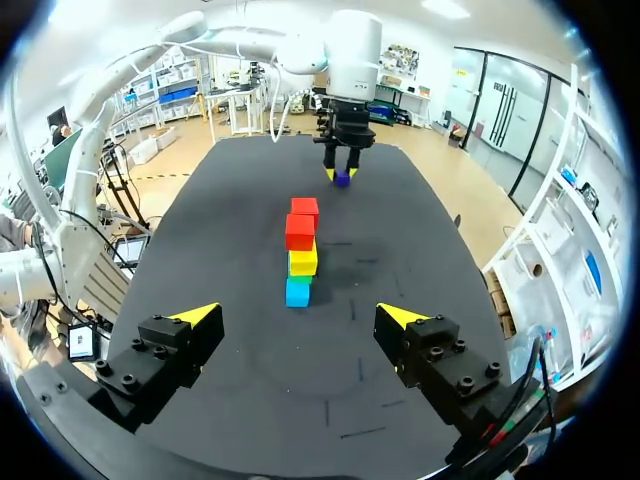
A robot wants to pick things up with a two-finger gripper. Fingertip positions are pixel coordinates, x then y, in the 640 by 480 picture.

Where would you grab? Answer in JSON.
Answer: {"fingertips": [[278, 236], [325, 238]]}

